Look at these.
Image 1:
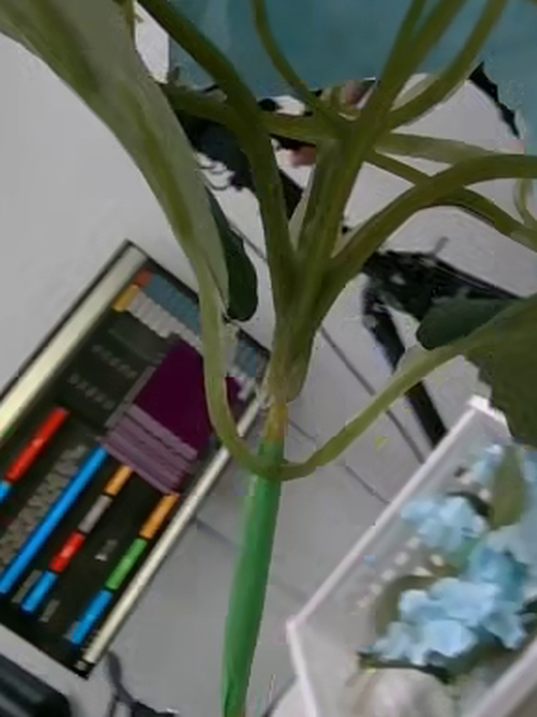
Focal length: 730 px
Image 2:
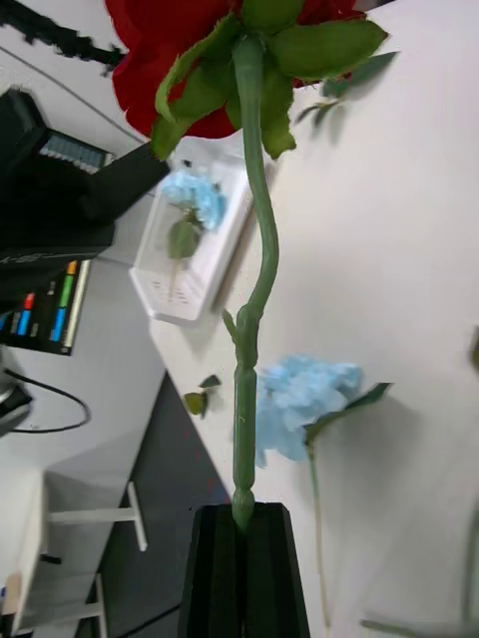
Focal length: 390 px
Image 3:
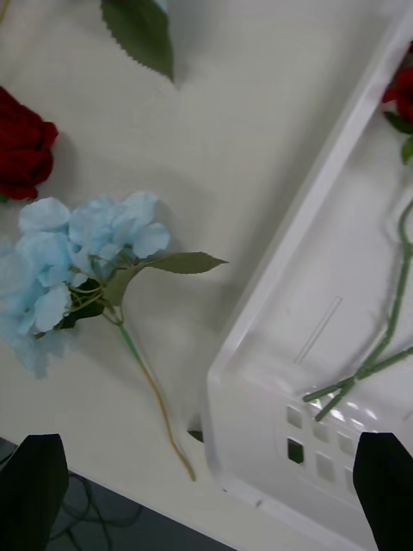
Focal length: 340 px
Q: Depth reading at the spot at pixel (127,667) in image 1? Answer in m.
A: 2.40 m
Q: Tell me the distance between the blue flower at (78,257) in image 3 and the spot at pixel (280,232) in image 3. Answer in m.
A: 0.15 m
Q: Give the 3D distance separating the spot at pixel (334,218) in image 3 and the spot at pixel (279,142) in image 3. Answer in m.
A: 0.08 m
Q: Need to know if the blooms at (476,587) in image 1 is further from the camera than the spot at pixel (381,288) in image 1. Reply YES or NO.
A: NO
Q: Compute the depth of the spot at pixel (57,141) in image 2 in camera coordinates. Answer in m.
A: 1.88 m
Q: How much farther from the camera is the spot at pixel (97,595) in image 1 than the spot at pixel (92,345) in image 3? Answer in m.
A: 1.51 m
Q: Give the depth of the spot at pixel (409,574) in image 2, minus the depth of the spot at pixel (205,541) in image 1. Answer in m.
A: -2.01 m
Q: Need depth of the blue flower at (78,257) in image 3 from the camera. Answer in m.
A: 0.25 m
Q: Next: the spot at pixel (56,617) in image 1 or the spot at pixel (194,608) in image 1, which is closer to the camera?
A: The spot at pixel (56,617) in image 1
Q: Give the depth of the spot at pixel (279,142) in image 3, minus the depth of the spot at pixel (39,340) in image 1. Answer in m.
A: -1.94 m
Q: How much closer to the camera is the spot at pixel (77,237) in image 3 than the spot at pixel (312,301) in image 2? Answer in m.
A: 0.28 m
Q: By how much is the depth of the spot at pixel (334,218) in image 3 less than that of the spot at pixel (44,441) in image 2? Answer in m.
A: 2.43 m
